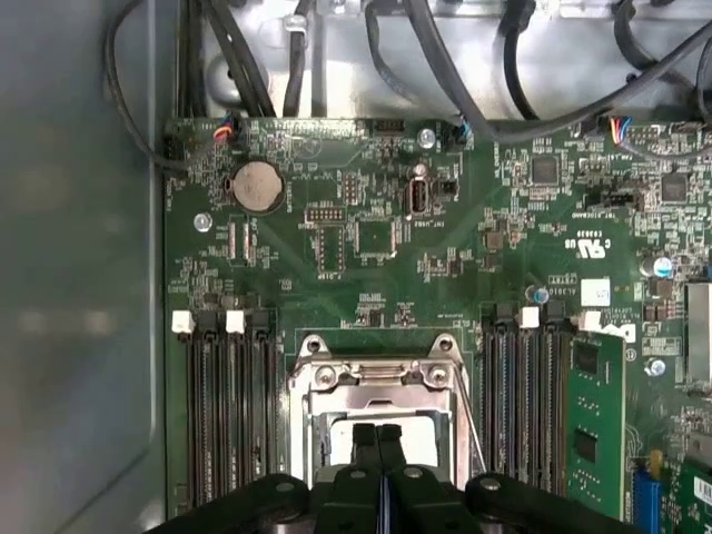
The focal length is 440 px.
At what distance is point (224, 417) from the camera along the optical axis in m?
0.183

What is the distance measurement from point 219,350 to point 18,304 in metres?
0.084

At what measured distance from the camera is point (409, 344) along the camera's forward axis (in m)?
0.188

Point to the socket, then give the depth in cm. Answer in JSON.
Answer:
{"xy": [475, 428], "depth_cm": 18.7}

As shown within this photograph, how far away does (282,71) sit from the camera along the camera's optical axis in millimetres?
203

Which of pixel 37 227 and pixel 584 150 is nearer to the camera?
pixel 37 227

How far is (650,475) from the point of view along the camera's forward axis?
0.186m

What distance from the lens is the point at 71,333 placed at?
12.6 centimetres

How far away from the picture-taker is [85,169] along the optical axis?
13.2 cm

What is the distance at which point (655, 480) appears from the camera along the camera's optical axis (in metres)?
0.183

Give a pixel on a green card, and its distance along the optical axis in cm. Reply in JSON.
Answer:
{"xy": [591, 423], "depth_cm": 17.0}

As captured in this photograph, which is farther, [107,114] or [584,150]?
[584,150]

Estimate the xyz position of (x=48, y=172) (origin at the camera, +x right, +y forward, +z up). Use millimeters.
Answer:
(-81, 116, 26)

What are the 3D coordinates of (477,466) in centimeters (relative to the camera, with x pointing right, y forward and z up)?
(5.3, 18.7, -8.3)

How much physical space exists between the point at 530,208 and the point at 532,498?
0.409 ft

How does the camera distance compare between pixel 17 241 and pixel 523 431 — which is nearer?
pixel 17 241

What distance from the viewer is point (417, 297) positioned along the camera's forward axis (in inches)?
7.41

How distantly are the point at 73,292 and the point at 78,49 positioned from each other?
0.072 metres

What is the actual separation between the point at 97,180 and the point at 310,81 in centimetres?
10.5

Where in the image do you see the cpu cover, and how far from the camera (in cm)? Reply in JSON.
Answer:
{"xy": [373, 379], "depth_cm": 18.1}
